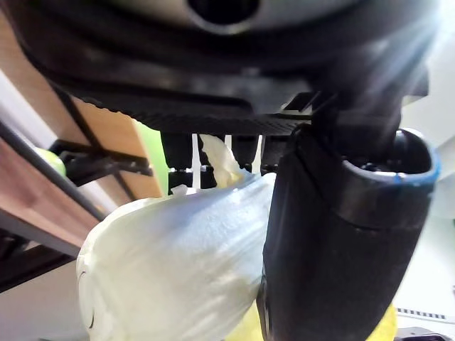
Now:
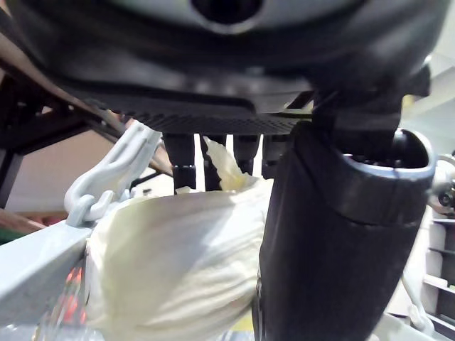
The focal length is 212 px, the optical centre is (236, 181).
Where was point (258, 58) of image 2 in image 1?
on the gripper
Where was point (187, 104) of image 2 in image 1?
on the gripper
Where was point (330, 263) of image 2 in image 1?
on the gripper
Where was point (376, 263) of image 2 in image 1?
on the gripper
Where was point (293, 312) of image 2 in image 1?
on the gripper
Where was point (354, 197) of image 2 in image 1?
on the gripper
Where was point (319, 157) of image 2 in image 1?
on the gripper
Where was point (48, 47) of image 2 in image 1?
on the gripper
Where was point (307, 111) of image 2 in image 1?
on the gripper
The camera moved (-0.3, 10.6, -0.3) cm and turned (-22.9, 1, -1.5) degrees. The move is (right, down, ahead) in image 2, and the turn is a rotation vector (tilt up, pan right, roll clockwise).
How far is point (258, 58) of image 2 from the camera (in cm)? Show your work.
Match in image 1: it moves with the camera, so can't triangulate
Estimated depth ≈ 4.3 cm
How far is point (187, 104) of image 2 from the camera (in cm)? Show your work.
Match in image 1: it moves with the camera, so can't triangulate
Estimated depth ≈ 5.4 cm
